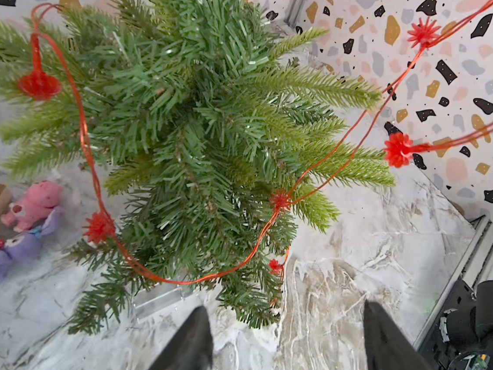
Question: Give me the fingertip distance to the pink toy at [31, 209]. (in centimetres) Round it. Leave out the unit.
Answer: 42

